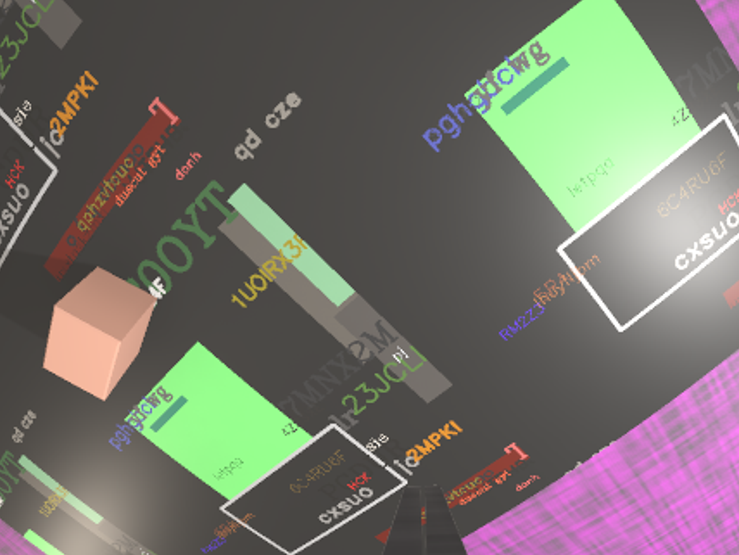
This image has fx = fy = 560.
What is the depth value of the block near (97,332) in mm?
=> 212 mm.
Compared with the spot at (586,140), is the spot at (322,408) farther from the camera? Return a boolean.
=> True
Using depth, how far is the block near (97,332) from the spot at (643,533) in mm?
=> 339 mm.
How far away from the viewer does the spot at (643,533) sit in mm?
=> 308 mm.
